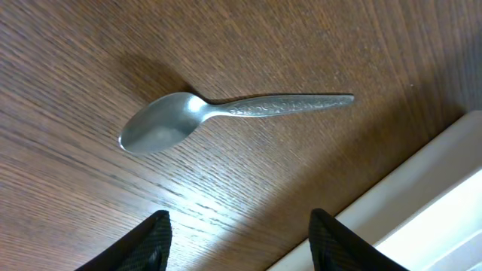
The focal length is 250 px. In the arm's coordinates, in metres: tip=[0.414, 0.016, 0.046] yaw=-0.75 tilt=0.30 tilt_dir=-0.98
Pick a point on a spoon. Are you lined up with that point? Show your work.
Spoon: pixel (164, 123)
Spot straight below the gripper: (212, 148)
Offset right in the picture ≈ -0.025 m
Offset up in the picture ≈ 0.025 m
Picture right, in the arm's axes = (cos(yaw), sin(yaw)) = (cos(-0.75), sin(-0.75)) = (0.732, -0.682)
Picture up, in the arm's axes = (-sin(yaw), cos(yaw)) = (0.682, 0.732)
Move = offset right · picture right + offset up · picture up = -0.025 · (0.732, -0.682) + 0.025 · (0.682, 0.732) = (-0.001, 0.035) m
Goal = tip + move = (0.414, 0.016) + (-0.001, 0.035) = (0.413, 0.051) m
Distance to move = √((-0.001)² + 0.035²) = 0.035 m
Lined up (within 0.02 m)? 0.035 ≥ 0.02, so no
